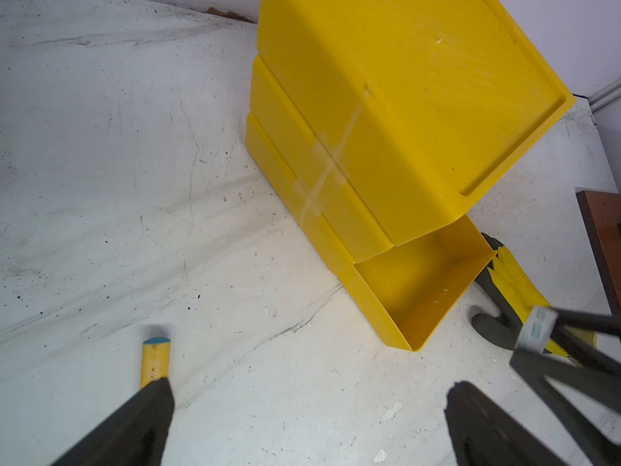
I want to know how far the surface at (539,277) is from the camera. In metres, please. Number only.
0.483

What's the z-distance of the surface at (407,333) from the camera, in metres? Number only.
0.356

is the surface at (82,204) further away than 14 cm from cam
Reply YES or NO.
YES

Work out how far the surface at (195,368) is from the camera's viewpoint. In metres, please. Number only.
0.312

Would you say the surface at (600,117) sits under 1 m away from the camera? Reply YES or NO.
YES

